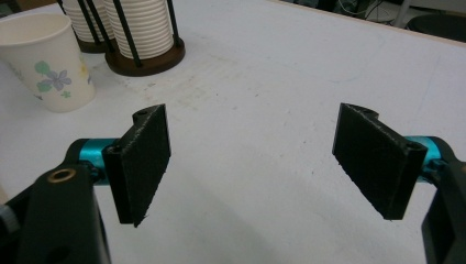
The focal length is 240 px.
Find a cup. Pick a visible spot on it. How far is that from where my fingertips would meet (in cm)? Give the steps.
Where the fingertips would meet: at (251, 145), depth ≈ 11.2 cm
Cup: at (40, 47), depth ≈ 20.3 cm
Ahead = object depth - fingertip depth = 20.3 - 11.2 = 9.1 cm
Right of the fingertips ≈ -17.4 cm
Down from the fingertips ≈ -7.8 cm
Distance = √(ahead² + right² + down²) = √(9.1² + (-17.4)² + (-7.8)²) = 21.1 cm
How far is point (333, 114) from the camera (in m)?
0.24
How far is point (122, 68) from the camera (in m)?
0.30
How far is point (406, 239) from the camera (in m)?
0.16
